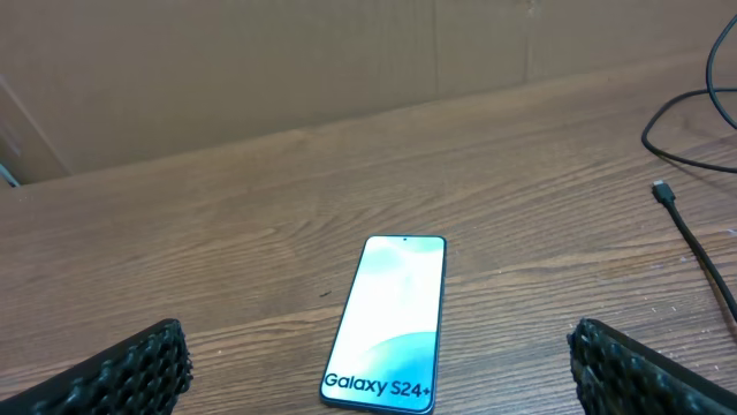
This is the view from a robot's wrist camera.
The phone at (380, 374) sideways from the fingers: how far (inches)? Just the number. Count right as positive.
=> 0.3
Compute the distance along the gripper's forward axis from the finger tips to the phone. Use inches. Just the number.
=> 4.0
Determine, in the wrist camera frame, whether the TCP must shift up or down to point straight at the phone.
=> down
